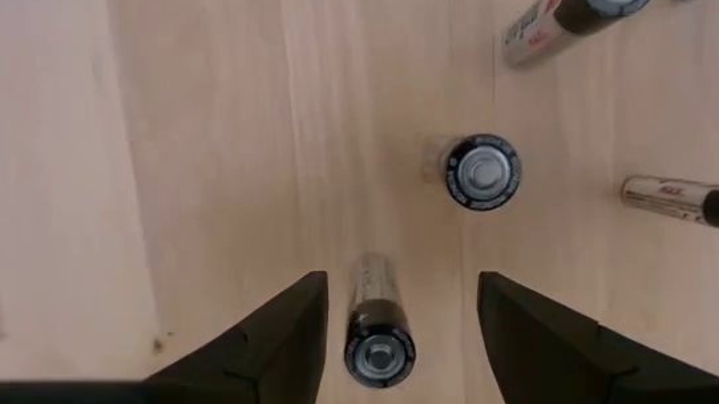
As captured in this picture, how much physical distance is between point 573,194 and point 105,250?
14.9 cm

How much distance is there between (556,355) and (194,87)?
0.391ft

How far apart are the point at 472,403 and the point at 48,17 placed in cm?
17.8

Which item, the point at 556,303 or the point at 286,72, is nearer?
the point at 556,303

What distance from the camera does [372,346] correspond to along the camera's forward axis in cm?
8.4

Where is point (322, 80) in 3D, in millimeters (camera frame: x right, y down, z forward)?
(-11, -36, 130)

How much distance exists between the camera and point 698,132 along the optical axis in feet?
0.422

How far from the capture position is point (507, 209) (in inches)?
5.24

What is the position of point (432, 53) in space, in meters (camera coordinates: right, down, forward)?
(0.022, -0.044, 0.129)

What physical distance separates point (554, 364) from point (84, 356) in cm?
14.5

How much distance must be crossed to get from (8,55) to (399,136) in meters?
0.119

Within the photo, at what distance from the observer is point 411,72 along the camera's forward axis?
129mm

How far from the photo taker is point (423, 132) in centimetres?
13.1

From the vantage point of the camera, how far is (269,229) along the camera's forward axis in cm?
13.6

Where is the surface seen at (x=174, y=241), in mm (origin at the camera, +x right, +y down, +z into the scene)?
(-58, 12, 137)

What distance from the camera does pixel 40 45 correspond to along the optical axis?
0.131 m

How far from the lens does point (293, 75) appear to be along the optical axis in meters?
0.130

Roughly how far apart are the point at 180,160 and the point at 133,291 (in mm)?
46

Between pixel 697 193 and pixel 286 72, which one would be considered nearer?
pixel 697 193

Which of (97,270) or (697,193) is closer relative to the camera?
(697,193)

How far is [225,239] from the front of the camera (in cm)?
13.7
